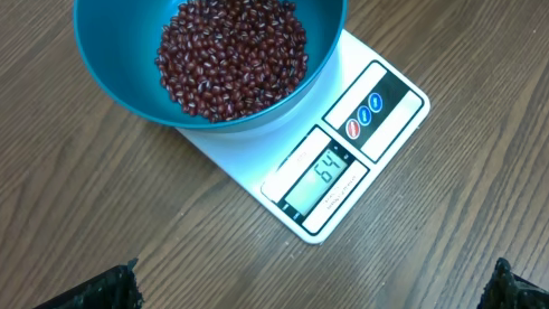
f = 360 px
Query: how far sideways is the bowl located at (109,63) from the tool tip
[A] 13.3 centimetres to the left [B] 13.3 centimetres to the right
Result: A
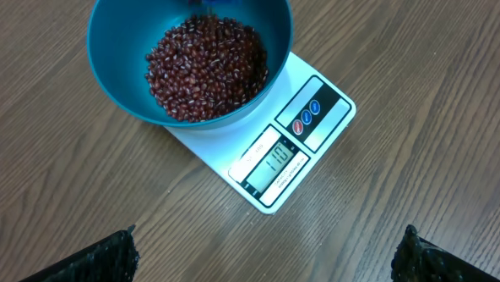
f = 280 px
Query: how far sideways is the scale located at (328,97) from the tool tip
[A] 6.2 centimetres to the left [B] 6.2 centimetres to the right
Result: B
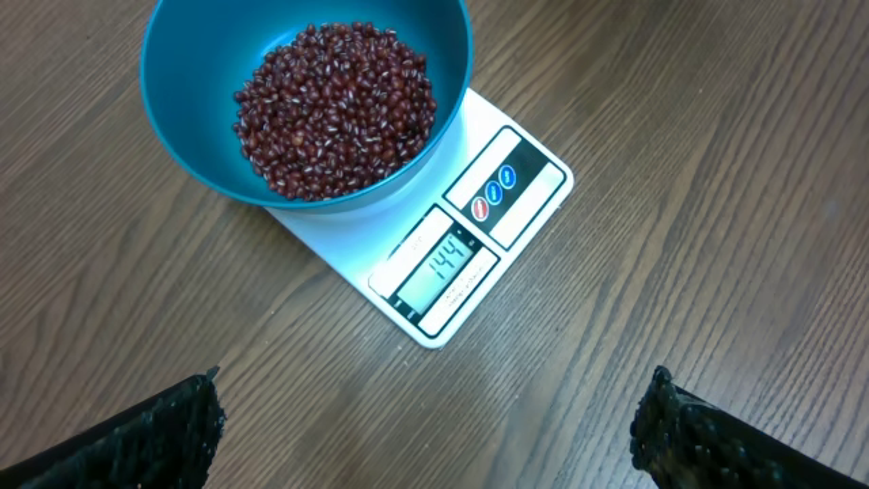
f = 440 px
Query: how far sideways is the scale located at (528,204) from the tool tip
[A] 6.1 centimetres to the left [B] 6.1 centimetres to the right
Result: B
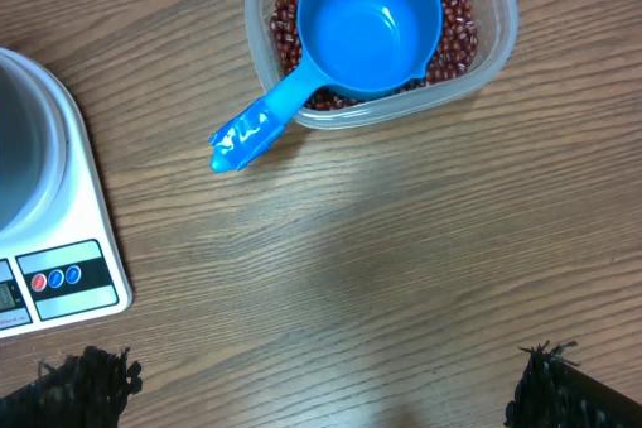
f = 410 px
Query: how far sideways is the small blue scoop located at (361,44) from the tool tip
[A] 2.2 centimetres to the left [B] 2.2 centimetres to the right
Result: B
